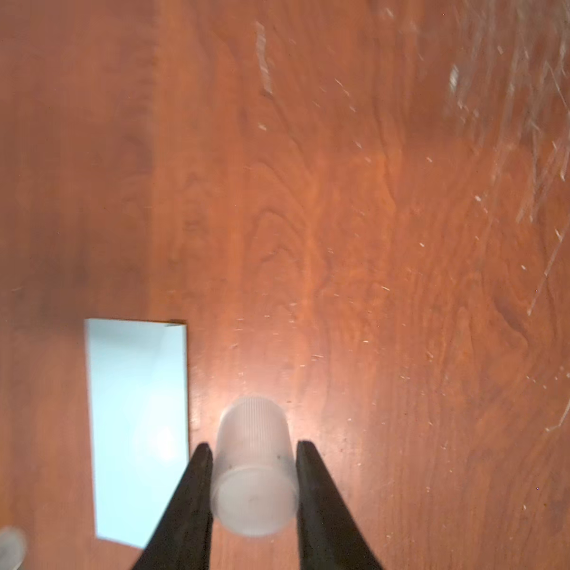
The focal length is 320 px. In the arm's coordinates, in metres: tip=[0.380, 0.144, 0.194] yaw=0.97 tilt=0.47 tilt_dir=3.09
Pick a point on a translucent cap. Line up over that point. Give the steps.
Translucent cap: pixel (254, 486)
Spot straight below the gripper: (249, 460)
Gap right in the picture ≈ 0.005 m
Gap up in the picture ≈ 0.002 m
Picture right, in the arm's axes = (cos(yaw), sin(yaw)) = (cos(0.97), sin(0.97)) = (0.565, 0.825)
Picture up, in the arm's axes = (-sin(yaw), cos(yaw)) = (-0.825, 0.565)
Move = gap right × picture right + gap up × picture up = 0.005 × (0.565, 0.825) + 0.002 × (-0.825, 0.565) = (0.001, 0.005) m
Target = tip + move = (0.380, 0.144) + (0.001, 0.005) = (0.381, 0.149) m
Length of the move = √(0.001² + 0.005²) = 0.005 m
Lined up to begin with (within 0.02 m)? 0.005 < 0.02, so yes
